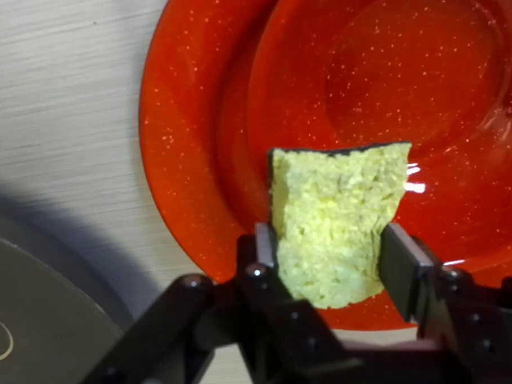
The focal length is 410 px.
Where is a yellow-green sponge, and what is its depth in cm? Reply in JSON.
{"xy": [338, 209], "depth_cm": 15.1}
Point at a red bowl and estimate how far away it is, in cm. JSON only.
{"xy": [411, 79], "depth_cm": 21.0}
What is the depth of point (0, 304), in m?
0.31
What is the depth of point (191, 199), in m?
0.23
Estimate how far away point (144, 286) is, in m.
0.30
